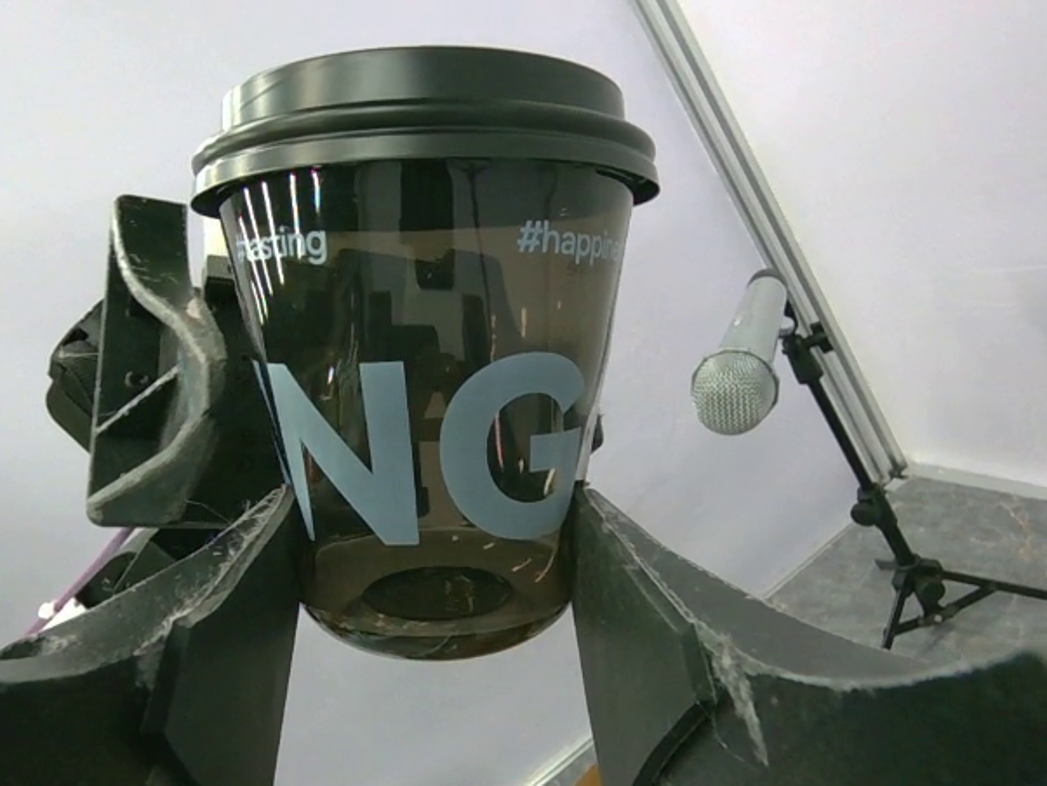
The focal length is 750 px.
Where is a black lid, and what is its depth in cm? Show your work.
Pixel: (404, 103)
Edge pixels: (217, 135), (622, 121)
Apparent span = sqrt((622 - 217)^2 + (135 - 121)^2) = 405 px
Actual span ≈ 6.2 cm
Depth = focal length * actual span / apparent span = 750 * 6.2 / 405 = 11.5 cm
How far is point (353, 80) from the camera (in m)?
0.108
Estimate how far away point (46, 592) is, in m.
0.714
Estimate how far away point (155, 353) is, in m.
0.215
